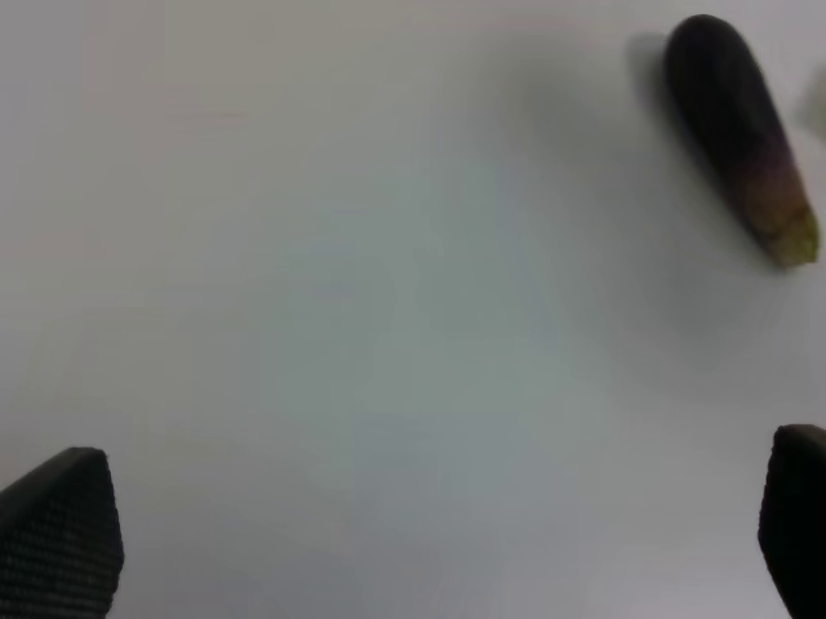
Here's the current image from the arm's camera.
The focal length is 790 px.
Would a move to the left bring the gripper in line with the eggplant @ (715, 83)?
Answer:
no
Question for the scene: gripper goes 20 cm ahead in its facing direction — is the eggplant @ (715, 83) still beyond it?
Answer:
yes
